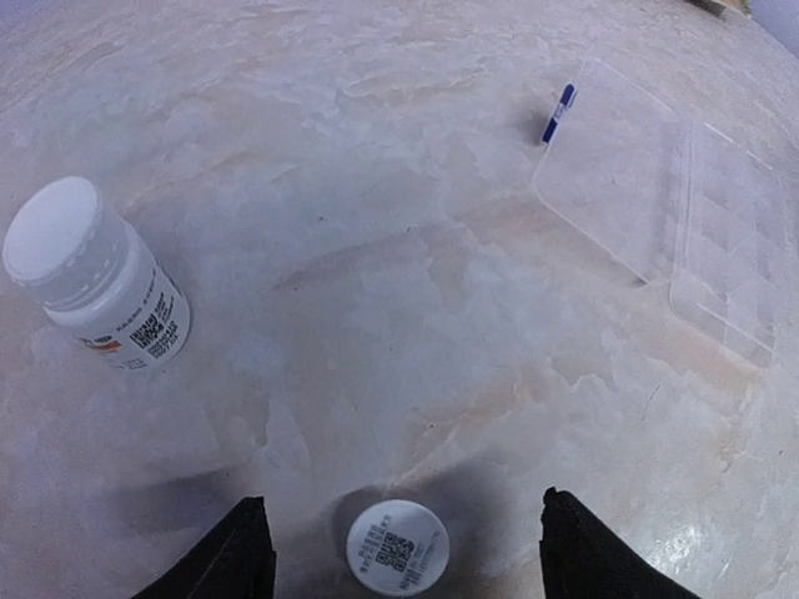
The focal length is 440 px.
- Imagine wiping the image blank with a sideways stroke beginning at the left border. Does the capped bottle located at (94, 287) vanish ahead of the centre point?
- Yes.
- If the photo is cropped starting at the upper edge, would the capped bottle located at (94, 287) be removed before the cap located at (397, 547)?
- Yes.
- Viewed from the camera, which direction does the capped bottle located at (94, 287) move if it trades places with the cap located at (397, 547): right or left?
- Right.
